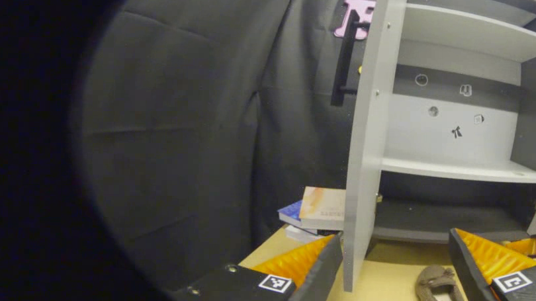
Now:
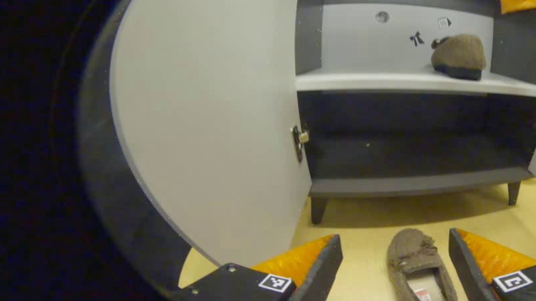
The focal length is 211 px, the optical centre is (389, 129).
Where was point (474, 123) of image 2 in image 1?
[492, 196]
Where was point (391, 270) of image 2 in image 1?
[419, 288]
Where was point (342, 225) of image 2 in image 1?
[386, 261]
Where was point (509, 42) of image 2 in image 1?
[526, 137]
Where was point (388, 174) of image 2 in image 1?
[425, 229]
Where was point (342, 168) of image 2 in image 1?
[391, 221]
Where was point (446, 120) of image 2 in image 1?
[471, 193]
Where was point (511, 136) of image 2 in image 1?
[518, 207]
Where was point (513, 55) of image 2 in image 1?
[527, 146]
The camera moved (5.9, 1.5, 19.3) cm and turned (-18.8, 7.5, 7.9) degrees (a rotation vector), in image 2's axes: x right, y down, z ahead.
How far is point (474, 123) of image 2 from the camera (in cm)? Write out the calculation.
In image 1: (492, 196)
Lens distortion: too large to triangulate
Depth by eye: about 63.8 cm
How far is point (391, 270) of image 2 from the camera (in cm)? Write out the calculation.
In image 1: (419, 288)
Lens distortion: too large to triangulate
Depth by eye: about 28.7 cm
